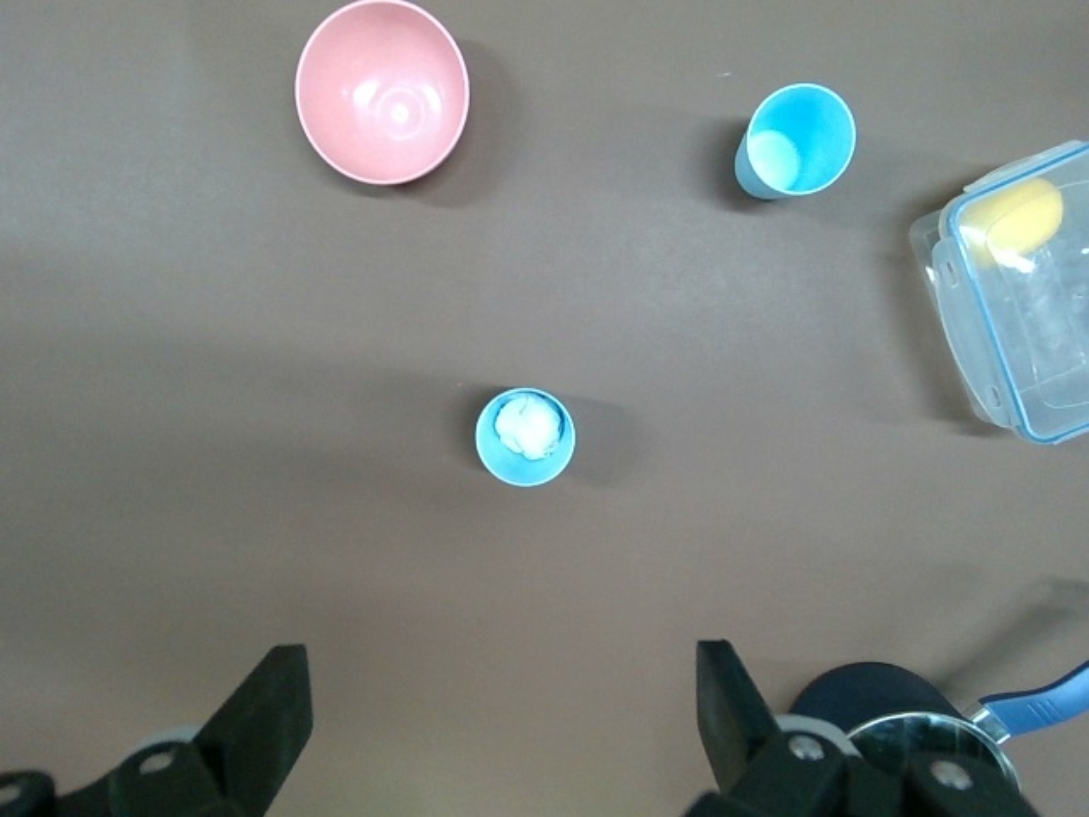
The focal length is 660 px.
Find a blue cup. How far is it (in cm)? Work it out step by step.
Pixel: (795, 148)
Endpoints: (795, 85), (795, 194)
Span in the image = 194 - 85 = 109 px
Physical span ≈ 8.4 cm
Depth = focal length · physical span / span in the image = 660 · 8.4 / 109 = 50.9 cm
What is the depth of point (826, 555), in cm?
59.4
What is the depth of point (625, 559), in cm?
60.4
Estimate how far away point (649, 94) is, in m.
0.54
